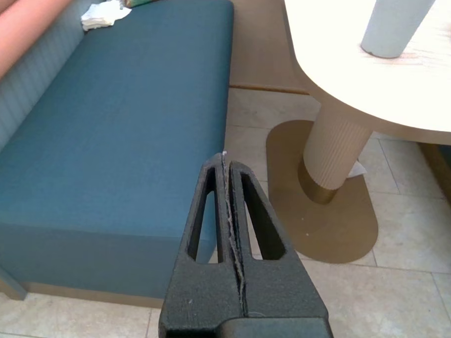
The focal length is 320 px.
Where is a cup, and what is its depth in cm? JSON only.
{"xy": [393, 24], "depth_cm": 42.6}
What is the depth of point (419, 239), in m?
1.097
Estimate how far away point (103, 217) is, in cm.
58.0
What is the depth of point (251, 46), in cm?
149.7
